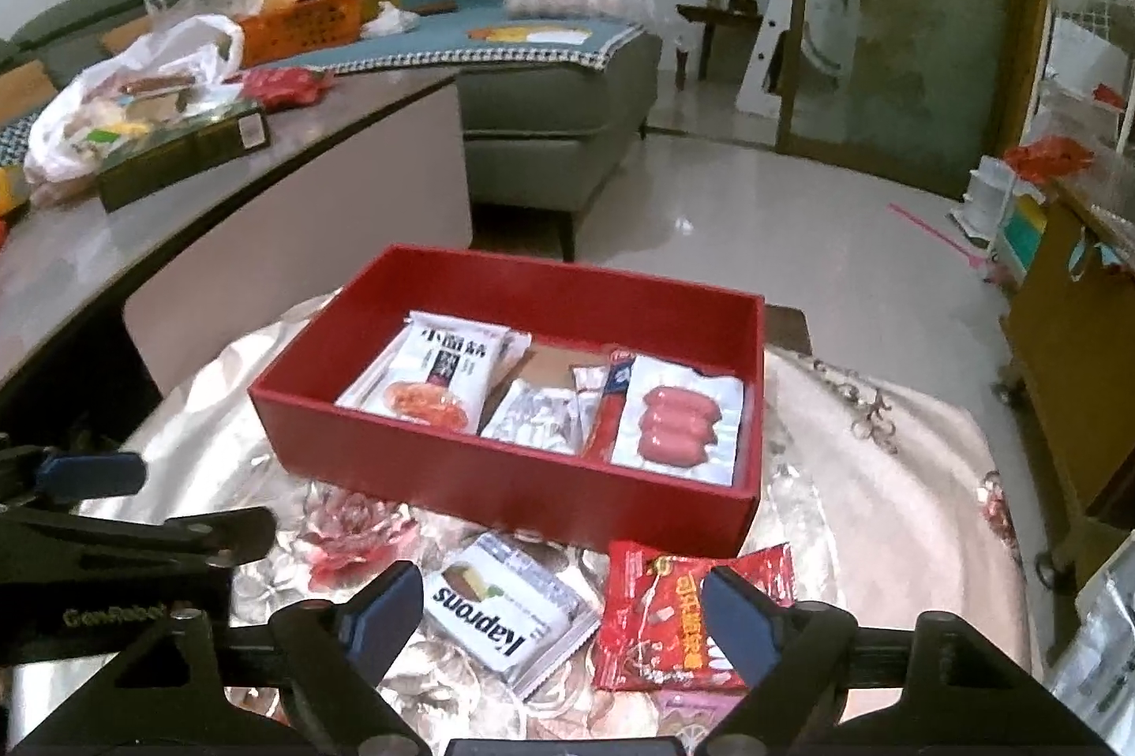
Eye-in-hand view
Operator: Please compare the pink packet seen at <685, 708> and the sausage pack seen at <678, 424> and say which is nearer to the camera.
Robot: The pink packet.
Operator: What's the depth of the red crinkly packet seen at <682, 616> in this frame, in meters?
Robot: 0.273 m.
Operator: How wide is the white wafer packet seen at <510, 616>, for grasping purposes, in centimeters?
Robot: 7.7 cm.
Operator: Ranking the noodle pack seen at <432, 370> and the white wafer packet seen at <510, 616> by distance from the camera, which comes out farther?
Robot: The noodle pack.
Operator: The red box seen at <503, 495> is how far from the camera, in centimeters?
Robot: 30.3 cm.
